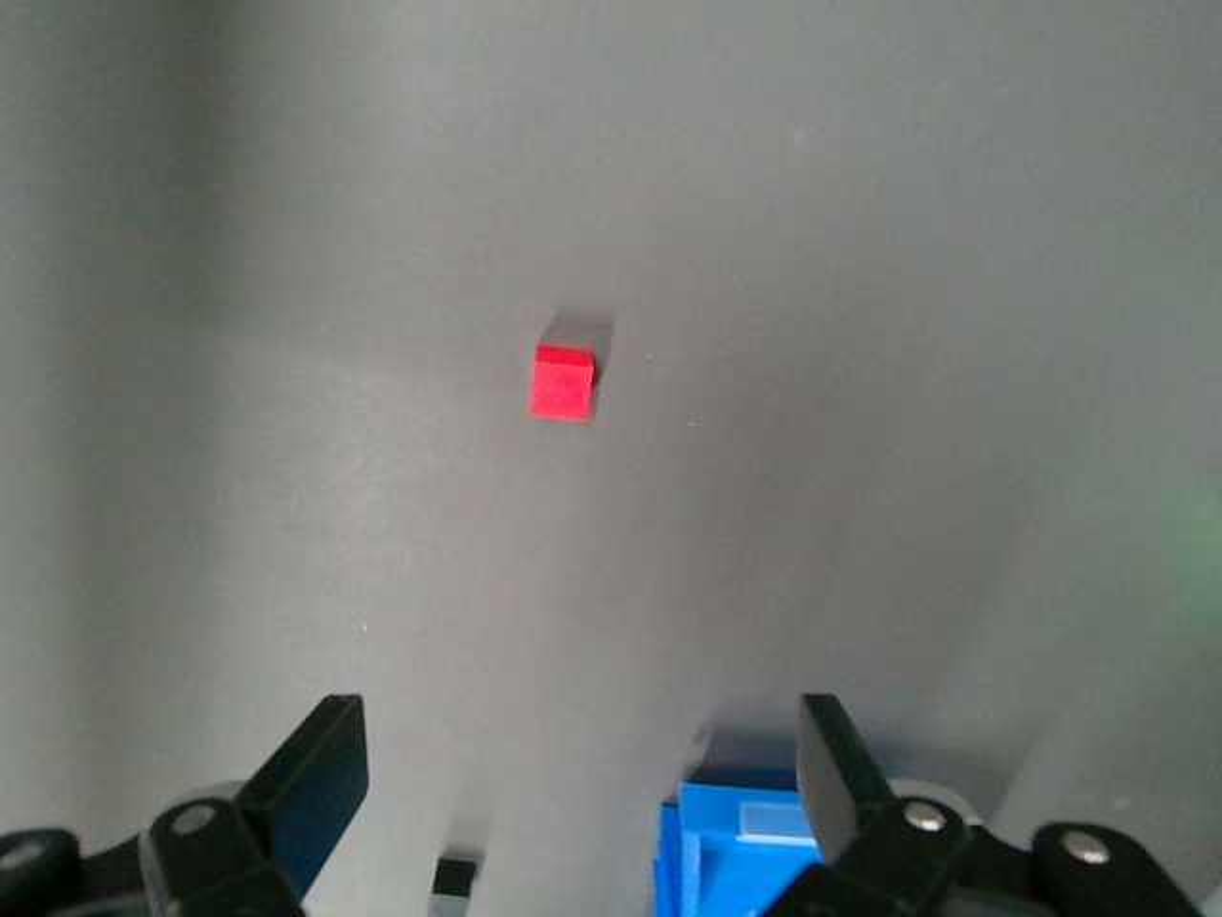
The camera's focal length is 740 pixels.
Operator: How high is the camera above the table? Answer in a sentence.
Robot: It's 46.5 cm up.
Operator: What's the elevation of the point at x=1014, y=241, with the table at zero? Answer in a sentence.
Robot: It's 0.0 cm up.
